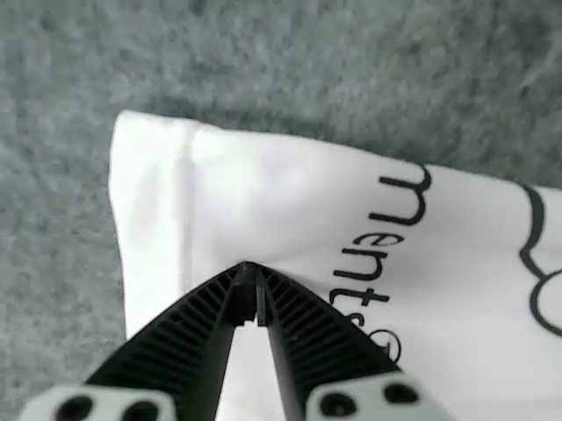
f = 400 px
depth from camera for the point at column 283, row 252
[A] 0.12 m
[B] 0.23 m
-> [A]
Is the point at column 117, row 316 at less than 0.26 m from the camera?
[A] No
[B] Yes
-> [B]
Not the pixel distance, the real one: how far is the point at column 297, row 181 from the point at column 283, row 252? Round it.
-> 0.02 m.
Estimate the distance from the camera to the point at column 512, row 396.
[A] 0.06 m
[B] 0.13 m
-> [B]
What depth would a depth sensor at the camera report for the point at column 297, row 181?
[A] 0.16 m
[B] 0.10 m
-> [B]
